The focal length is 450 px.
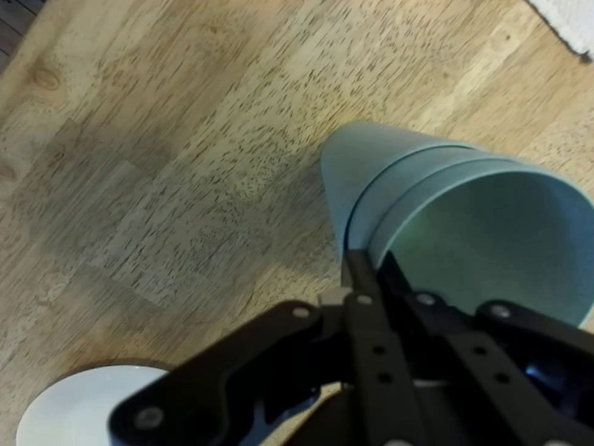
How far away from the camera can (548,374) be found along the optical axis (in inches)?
4.32

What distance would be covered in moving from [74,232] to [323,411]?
0.922 ft

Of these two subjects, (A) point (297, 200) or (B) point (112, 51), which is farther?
(A) point (297, 200)

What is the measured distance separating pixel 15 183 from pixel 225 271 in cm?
15.4

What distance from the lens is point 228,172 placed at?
1.038 feet

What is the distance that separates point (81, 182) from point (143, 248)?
6.2 centimetres

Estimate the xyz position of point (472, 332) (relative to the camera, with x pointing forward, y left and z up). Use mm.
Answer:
(106, -41, -25)

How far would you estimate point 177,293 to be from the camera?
350mm

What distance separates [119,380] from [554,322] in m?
0.335

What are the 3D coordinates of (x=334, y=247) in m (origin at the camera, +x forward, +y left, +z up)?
(0.354, -0.029, -0.019)

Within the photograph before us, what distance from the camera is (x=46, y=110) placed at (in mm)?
282

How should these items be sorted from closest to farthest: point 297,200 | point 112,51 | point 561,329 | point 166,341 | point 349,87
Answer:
point 561,329 → point 112,51 → point 349,87 → point 297,200 → point 166,341

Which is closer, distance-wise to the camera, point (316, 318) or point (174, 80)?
point (316, 318)

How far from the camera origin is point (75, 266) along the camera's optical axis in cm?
32.7

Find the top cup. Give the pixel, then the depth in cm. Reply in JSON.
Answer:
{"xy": [501, 242], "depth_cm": 20.8}

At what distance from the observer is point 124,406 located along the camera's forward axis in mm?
87

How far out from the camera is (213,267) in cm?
34.5

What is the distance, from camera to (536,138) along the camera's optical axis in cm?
34.2
